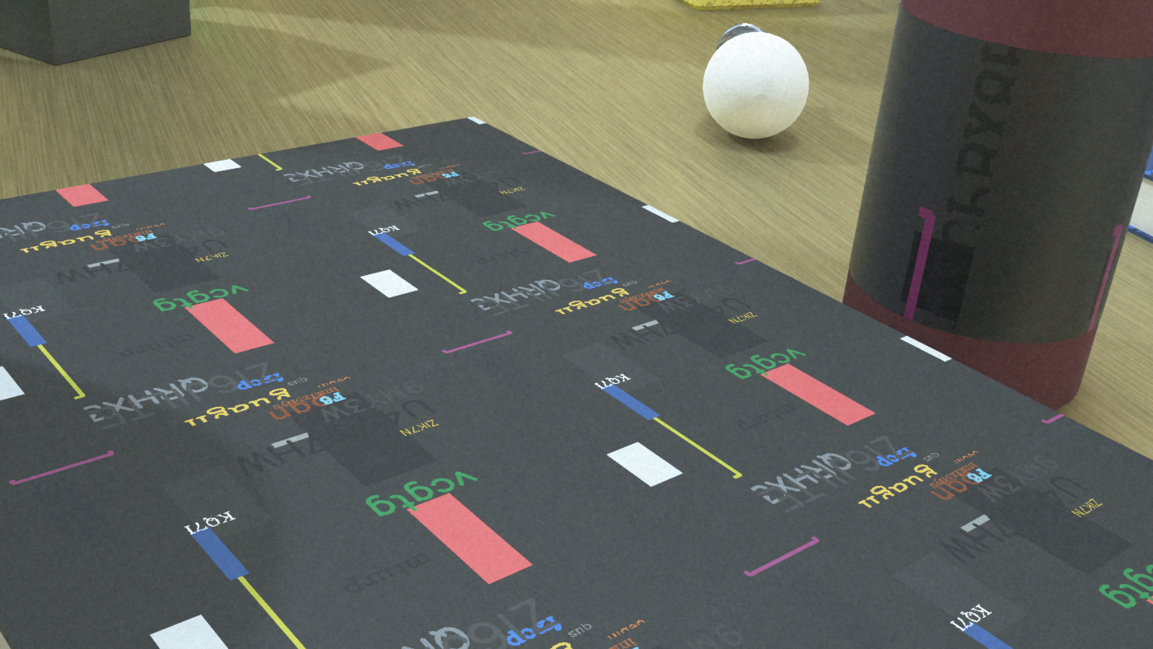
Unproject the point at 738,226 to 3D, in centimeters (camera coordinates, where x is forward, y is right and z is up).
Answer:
(29.6, 3.7, 2.2)

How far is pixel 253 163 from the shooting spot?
253 mm

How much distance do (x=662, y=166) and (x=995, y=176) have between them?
5.08 inches

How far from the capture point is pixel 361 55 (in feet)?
1.293

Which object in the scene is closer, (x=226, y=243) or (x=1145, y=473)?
(x=1145, y=473)

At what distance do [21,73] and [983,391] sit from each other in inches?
10.96

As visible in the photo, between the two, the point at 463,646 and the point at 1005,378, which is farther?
the point at 1005,378

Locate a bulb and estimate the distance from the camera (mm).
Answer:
(754, 82), 335 mm

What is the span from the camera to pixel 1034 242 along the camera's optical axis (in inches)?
8.34

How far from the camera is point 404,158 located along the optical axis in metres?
0.262

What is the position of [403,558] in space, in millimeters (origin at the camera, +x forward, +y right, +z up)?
(148, -20, -27)

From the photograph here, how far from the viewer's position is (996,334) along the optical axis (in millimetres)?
220

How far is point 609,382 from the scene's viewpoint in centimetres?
18.7

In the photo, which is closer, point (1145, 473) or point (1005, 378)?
point (1145, 473)

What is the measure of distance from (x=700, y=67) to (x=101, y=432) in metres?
0.284

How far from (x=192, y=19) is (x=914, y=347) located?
0.294 metres

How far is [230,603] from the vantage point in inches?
5.46

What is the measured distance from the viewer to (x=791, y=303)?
21.6 cm
